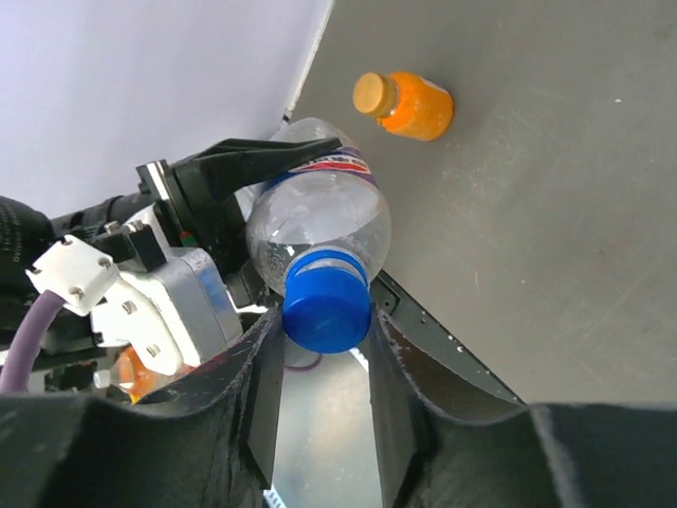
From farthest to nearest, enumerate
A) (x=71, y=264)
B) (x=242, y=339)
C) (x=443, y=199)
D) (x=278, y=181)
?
(x=443, y=199), (x=278, y=181), (x=71, y=264), (x=242, y=339)

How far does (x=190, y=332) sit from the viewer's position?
151 millimetres

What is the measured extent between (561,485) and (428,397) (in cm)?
4.1

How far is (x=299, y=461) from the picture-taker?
2.236ft

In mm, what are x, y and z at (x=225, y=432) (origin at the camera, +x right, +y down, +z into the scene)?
(-18, 27, 64)

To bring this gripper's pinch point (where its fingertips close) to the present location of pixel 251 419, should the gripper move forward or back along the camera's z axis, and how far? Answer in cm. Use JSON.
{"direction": "back", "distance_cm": 6.5}

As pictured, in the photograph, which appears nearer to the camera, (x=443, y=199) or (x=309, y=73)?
(x=443, y=199)

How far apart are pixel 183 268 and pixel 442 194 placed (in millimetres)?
386

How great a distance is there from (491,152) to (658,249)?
178mm

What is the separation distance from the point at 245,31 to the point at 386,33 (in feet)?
0.738

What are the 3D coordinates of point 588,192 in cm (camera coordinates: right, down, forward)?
(23.3, -6.1, 38.2)

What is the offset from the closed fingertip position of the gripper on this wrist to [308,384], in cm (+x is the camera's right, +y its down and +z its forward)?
(-4.4, 18.1, 50.8)

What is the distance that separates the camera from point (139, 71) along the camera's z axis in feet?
1.840

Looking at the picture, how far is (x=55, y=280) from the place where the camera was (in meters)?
0.129

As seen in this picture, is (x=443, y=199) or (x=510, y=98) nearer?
(x=510, y=98)

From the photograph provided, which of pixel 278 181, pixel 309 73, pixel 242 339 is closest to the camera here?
pixel 242 339

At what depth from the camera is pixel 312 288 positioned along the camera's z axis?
0.133 meters

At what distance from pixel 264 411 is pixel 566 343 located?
388 mm

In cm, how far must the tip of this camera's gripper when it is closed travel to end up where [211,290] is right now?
4.6

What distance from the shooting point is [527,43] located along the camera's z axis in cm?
41.1

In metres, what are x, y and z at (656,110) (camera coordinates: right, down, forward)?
(0.267, -0.123, 0.345)

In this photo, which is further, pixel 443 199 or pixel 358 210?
pixel 443 199

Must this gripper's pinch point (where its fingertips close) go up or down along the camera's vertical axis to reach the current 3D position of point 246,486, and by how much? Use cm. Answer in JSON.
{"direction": "down", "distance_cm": 2.5}

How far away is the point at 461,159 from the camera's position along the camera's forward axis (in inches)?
18.36

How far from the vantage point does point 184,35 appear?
0.567m

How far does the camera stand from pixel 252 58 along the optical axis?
649 mm

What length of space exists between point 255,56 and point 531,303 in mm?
540
